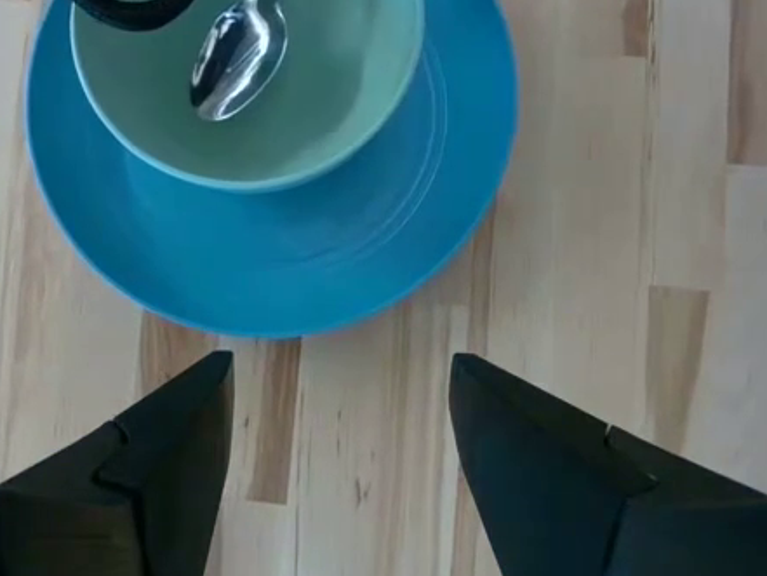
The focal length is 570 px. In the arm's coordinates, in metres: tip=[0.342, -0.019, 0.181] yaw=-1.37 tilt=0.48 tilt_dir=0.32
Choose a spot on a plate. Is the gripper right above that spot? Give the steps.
Plate: at (284, 263)
Spot straight below the gripper: (343, 365)
Error right in the picture ~ -0.031 m
Error up in the picture ~ 0.054 m
Picture right, in the arm's axes = (cos(yaw), sin(yaw)) = (cos(-1.37), sin(-1.37)) = (0.199, -0.980)
Picture up, in the arm's axes = (-sin(yaw), cos(yaw)) = (0.980, 0.199)
Move = error right * picture right + error up * picture up = -0.031 * (0.199, -0.980) + 0.054 * (0.980, 0.199) = (0.047, 0.041) m
Goal = tip + move = (0.342, -0.019) + (0.047, 0.041) = (0.389, 0.022) m
Length of the move = sqrt(0.047**2 + 0.041**2) = 0.062 m
Lined up (within 0.02 m)? 0.062 >= 0.02, so no
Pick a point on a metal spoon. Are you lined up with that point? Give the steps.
Metal spoon: at (240, 54)
Spot straight below the gripper: (343, 365)
Error right in the picture ~ -0.049 m
Error up in the picture ~ 0.153 m
Picture right, in the arm's axes = (cos(yaw), sin(yaw)) = (cos(-1.37), sin(-1.37)) = (0.199, -0.980)
Picture up, in the arm's axes = (-sin(yaw), cos(yaw)) = (0.980, 0.199)
Move = error right * picture right + error up * picture up = -0.049 * (0.199, -0.980) + 0.153 * (0.980, 0.199) = (0.140, 0.078) m
Goal = tip + move = (0.342, -0.019) + (0.140, 0.078) = (0.482, 0.059) m
Length of the move = sqrt(0.140**2 + 0.078**2) = 0.160 m
Lined up (within 0.02 m)? 0.160 >= 0.02, so no
